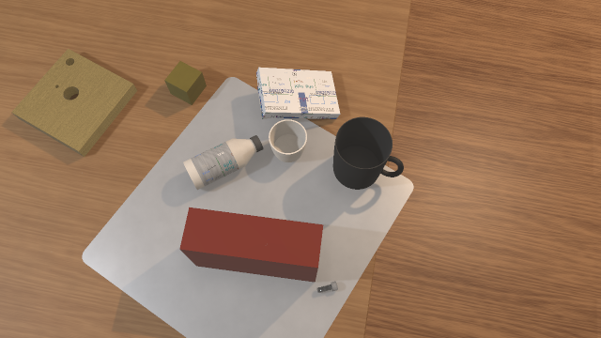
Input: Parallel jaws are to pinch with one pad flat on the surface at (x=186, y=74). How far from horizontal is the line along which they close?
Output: 90°
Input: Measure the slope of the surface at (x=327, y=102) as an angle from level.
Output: 19°
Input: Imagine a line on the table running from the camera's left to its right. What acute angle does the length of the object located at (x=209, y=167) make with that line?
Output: 29°
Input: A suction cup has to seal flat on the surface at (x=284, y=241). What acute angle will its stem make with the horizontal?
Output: 90°
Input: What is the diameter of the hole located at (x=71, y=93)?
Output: 3.0 centimeters
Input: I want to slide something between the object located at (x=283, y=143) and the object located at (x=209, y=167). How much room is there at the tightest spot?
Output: 1.4 centimeters
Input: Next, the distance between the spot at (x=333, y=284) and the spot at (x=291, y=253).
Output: 14.3 centimeters
